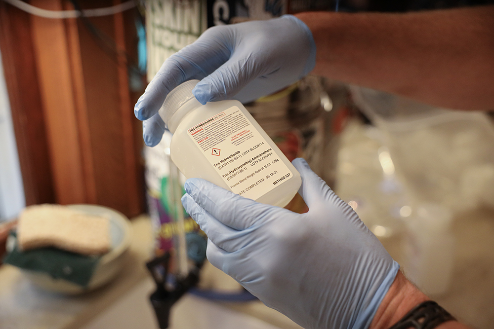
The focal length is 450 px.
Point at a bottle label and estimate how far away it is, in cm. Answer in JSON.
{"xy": [239, 153], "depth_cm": 36.5}
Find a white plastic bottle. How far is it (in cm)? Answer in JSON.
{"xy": [227, 148], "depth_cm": 36.4}
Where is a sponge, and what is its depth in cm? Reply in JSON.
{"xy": [62, 230], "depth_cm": 59.3}
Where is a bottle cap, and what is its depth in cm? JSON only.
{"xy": [177, 99], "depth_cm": 38.5}
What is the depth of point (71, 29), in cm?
60.6
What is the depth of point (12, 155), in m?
0.662
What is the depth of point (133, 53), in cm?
68.0
